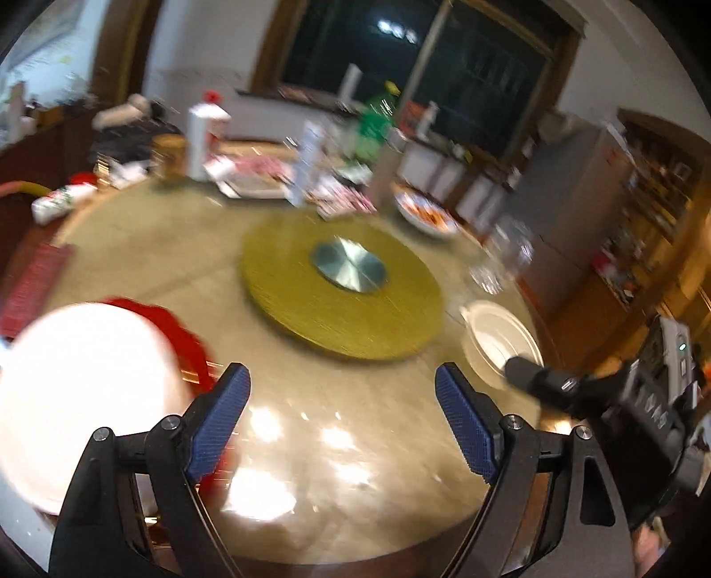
Question: I'd like to know the distance between the round table located at x=356, y=467 and the red plates located at x=178, y=338. A rough figure will do.
Answer: ~20 cm.

Question: Which is farther away in this picture, the round table located at x=356, y=467 or the spot at pixel x=518, y=129?
Answer: The spot at pixel x=518, y=129.

Question: distance from camera to the spot at pixel x=285, y=313? A rough figure will do.
Answer: ~32 cm.

Question: Which one is less deep in the scene, the spot at pixel x=429, y=216 or the red plates located at x=178, y=338?
Answer: The red plates located at x=178, y=338.

Question: What depth would a depth sensor at the camera report for the spot at pixel x=175, y=98? A rough figure will do.
Answer: ~120 cm.

Question: What's the distance from my viewpoint to the spot at pixel x=377, y=76? A rough figure will do.
Answer: ~130 cm.

Question: Checking: how far is the spot at pixel x=446, y=479 from my camera right now? A rough figure will do.
Answer: ~24 cm.

